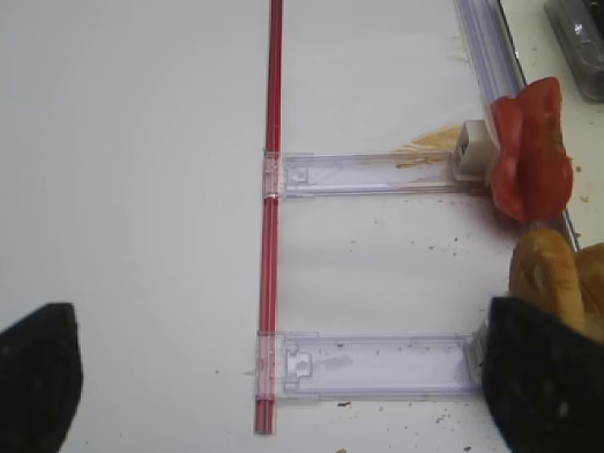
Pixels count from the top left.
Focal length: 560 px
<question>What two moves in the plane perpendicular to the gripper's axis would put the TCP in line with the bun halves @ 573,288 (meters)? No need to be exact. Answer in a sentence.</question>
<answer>To line the gripper up with the bun halves @ 573,288 in its own frame, it should move 0.13 meters to the right and 0.05 meters down.</answer>
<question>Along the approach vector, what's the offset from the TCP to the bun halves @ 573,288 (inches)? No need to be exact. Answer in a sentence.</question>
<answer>Projected onto the approach axis, the distance from the fingertips to the bun halves @ 573,288 comes to 5 inches.</answer>
